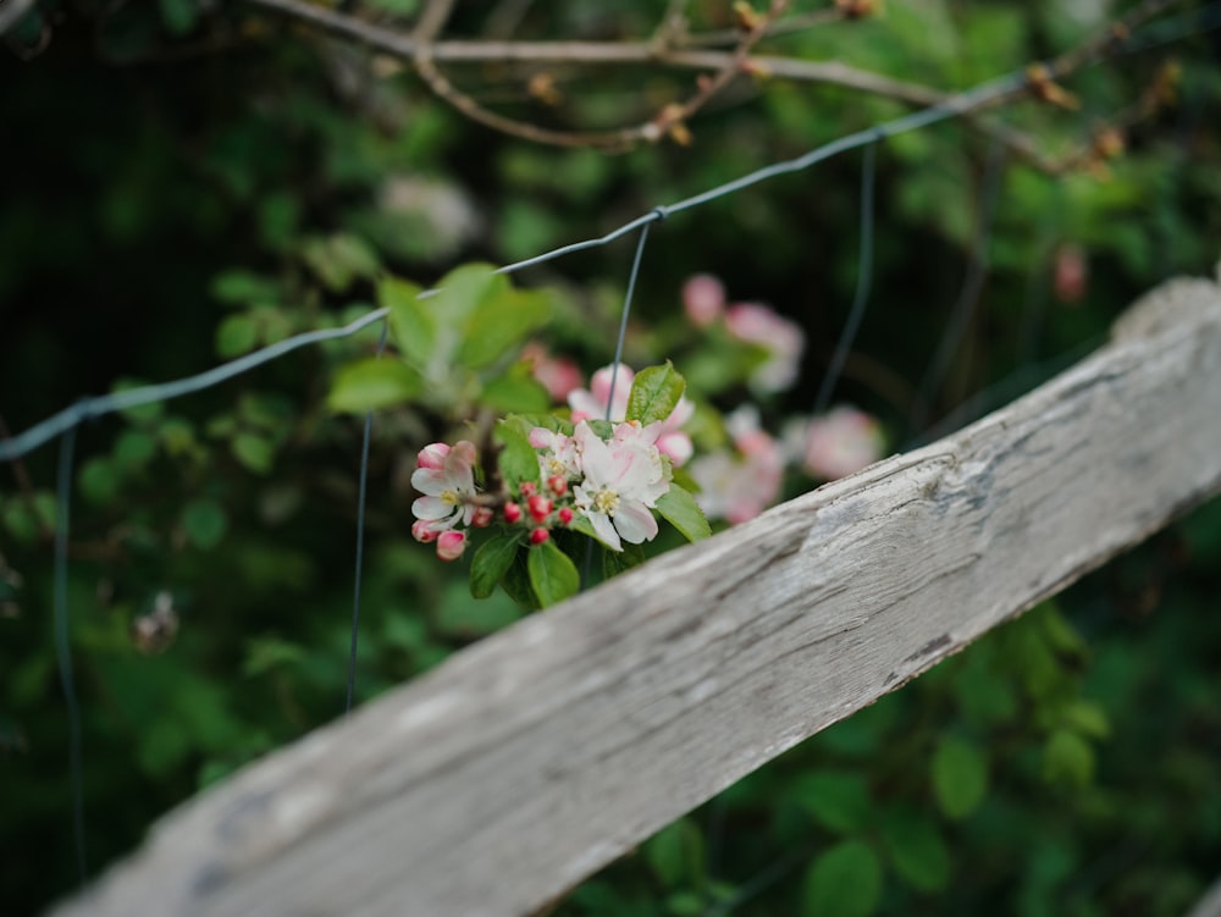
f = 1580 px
Prompt: Is the white flower seen at (620,482) more than 10cm wide, edge to edge? (yes/no)
Response: no

Prompt: What is the length of the blossom cluster seen at (558,492) at its widest or tallest, whichever is longer in cm?
Response: 8.3cm

Prompt: what's the real distance the white flower seen at (620,482) to the thin metal wire seen at (64,635)
Report lengths in cm.
Response: 18.0cm

Prompt: What is the depth value of the thin metal wire seen at (64,635) in cm?
Response: 49.1cm

